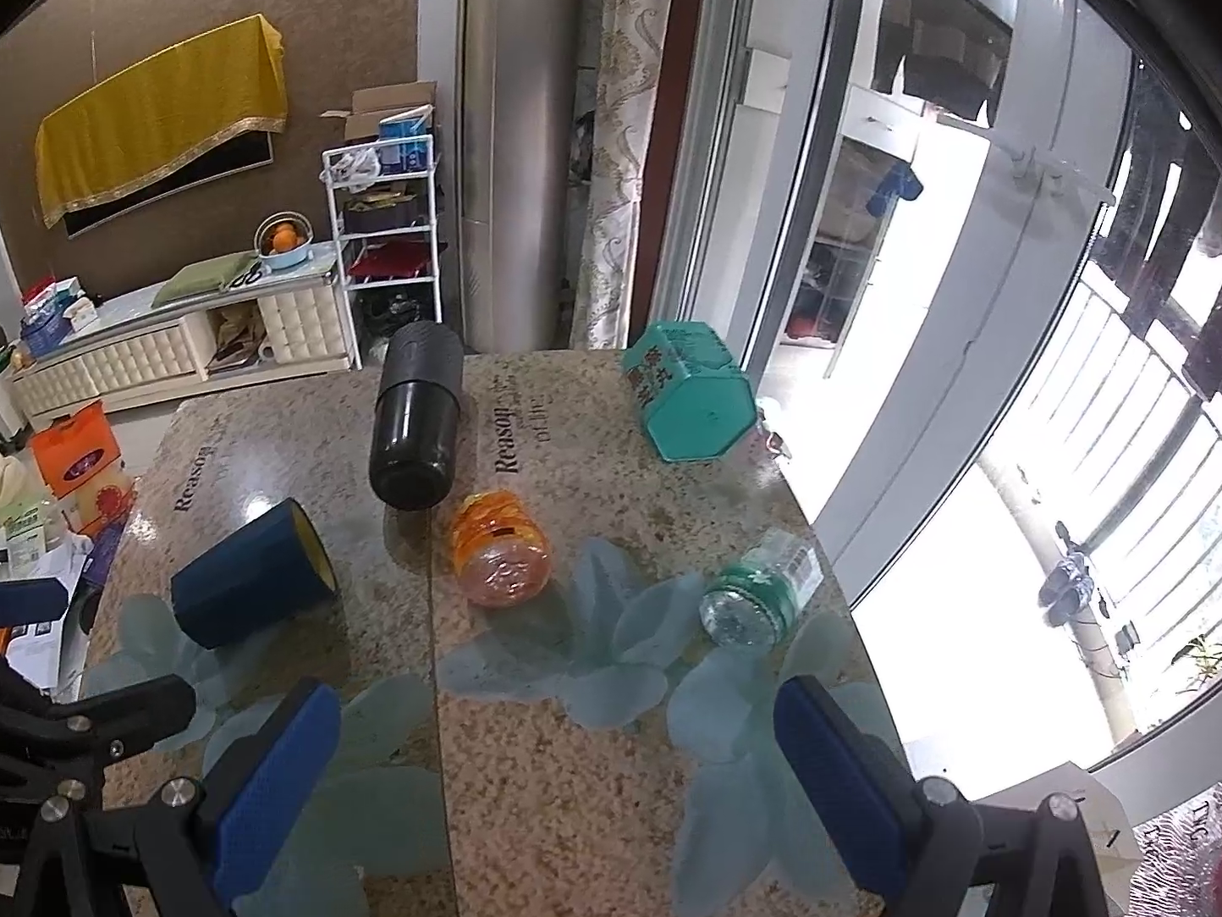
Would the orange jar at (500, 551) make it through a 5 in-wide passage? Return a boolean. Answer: true
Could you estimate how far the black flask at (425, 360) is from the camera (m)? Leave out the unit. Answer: 0.424
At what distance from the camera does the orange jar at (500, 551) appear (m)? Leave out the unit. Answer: 0.325
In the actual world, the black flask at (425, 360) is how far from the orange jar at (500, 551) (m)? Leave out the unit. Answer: 0.205
